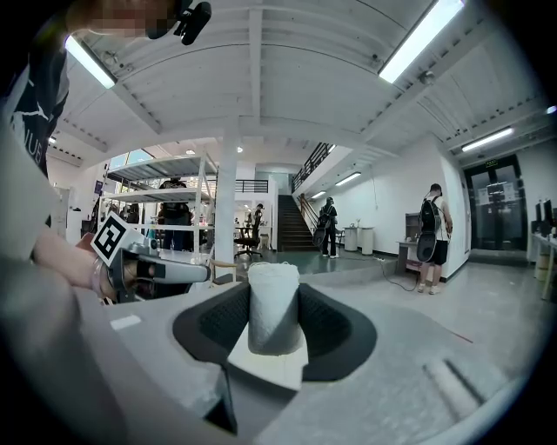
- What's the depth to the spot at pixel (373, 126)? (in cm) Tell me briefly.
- 173 cm.
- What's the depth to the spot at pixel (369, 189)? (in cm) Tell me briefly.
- 335 cm.
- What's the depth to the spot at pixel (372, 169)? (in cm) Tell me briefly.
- 320 cm.
